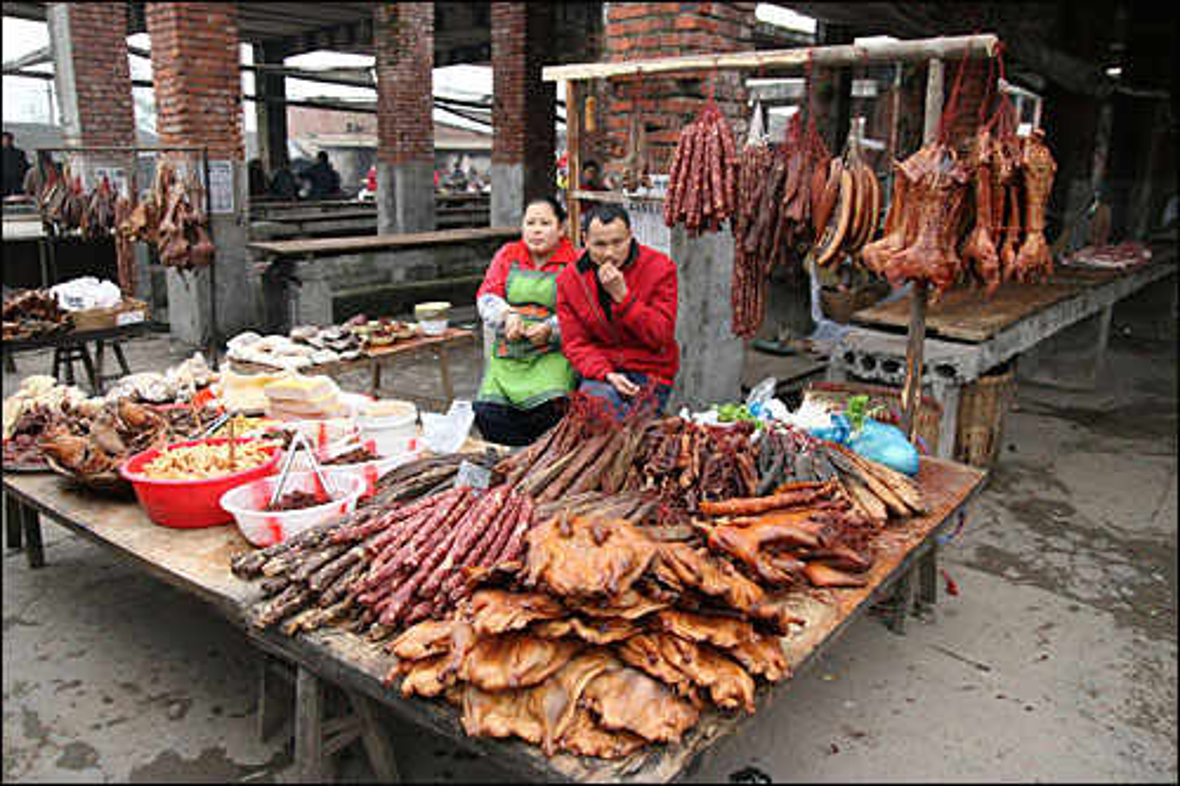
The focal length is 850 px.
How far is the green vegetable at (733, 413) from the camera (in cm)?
397.7
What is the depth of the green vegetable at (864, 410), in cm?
403.9
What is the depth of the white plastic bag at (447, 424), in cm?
387.1
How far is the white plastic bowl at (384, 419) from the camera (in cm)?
405.1
